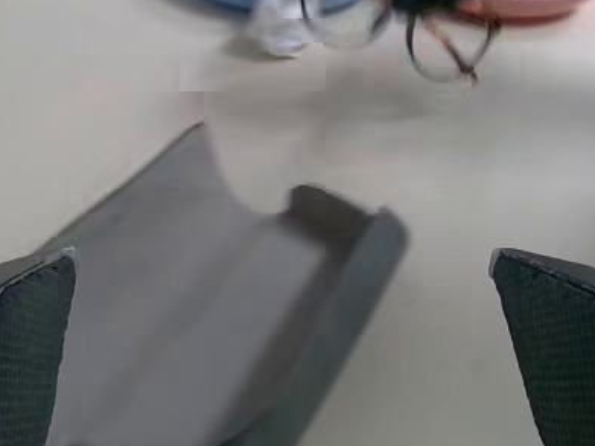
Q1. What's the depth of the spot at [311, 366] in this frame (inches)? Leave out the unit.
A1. 7.5

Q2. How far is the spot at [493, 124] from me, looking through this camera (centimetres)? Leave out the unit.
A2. 37.7

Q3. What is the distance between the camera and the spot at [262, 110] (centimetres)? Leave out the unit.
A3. 36.8

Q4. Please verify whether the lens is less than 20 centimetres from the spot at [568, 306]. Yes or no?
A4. Yes

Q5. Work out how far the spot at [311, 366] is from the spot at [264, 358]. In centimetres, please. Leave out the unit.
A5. 4.5

